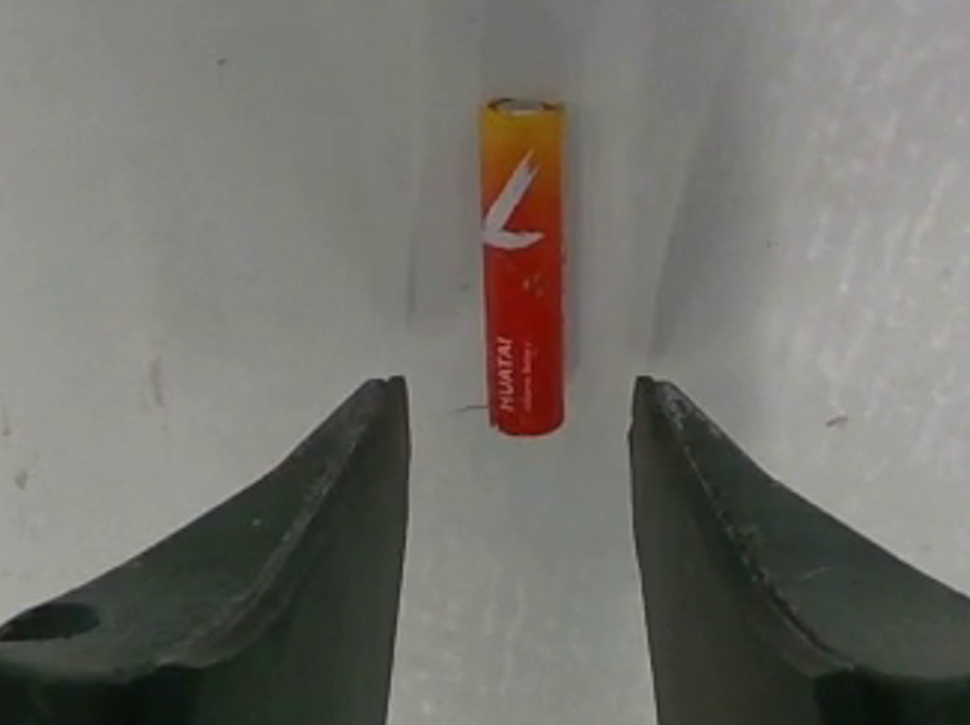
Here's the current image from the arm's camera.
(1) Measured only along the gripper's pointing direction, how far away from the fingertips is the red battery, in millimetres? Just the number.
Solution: 10
